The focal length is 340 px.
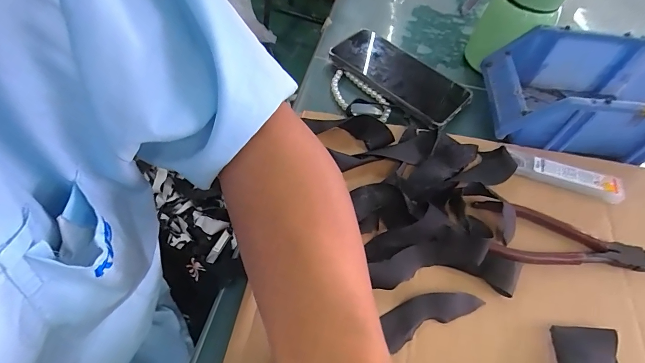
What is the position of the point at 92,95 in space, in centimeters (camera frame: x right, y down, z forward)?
(-10.1, -3.8, 15.0)

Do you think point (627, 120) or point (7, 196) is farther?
point (627, 120)

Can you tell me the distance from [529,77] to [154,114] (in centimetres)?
42.7

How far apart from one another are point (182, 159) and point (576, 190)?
34.0 centimetres

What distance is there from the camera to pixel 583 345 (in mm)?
240

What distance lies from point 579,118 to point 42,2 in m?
0.390

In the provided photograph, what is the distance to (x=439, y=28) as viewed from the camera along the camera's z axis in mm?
490

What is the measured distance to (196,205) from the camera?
3.571 ft

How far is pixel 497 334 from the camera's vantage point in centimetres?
25.1

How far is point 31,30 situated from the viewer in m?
0.130

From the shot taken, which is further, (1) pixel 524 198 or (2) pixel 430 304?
(1) pixel 524 198

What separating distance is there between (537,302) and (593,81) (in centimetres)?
30.8

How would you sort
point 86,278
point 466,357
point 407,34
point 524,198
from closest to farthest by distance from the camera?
point 86,278
point 466,357
point 524,198
point 407,34

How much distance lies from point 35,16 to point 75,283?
13.3cm

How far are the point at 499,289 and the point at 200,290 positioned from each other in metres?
0.328

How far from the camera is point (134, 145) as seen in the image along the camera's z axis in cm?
16.9

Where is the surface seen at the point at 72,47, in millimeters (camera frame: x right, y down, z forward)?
(-101, -54, 137)

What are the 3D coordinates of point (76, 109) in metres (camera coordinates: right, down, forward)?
(-0.112, -0.033, 0.156)

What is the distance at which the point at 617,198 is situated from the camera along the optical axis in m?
0.313

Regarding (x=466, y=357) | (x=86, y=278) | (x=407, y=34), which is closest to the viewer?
(x=86, y=278)

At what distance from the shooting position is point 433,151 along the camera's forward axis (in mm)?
329

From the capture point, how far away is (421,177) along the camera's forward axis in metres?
0.308

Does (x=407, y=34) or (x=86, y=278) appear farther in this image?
(x=407, y=34)
